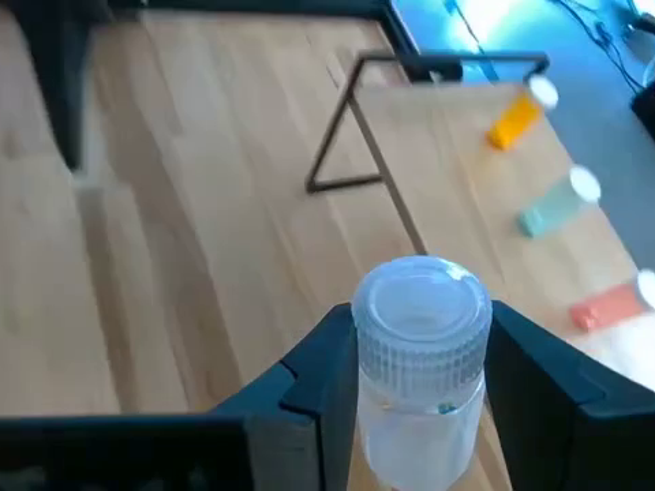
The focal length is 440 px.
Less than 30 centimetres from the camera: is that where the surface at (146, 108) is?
no
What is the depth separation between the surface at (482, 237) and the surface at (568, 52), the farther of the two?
217.2 centimetres
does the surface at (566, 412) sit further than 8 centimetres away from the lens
no
